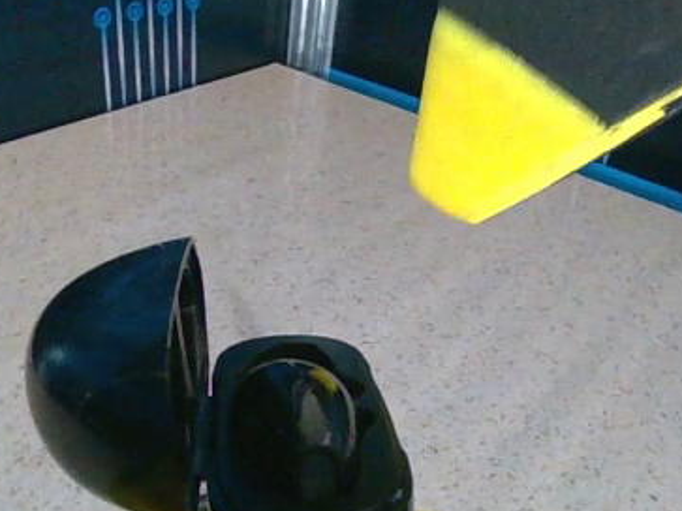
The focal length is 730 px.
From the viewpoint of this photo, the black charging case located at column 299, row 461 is 6 centimetres away.
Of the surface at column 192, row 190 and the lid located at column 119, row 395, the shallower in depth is the lid located at column 119, row 395.
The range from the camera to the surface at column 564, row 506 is 35 centimetres.
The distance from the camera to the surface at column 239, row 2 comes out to 78 centimetres.
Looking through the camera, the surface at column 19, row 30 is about 59 centimetres away.
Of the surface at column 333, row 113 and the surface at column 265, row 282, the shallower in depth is the surface at column 265, row 282.
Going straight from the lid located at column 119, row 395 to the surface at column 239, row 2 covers 78 centimetres.
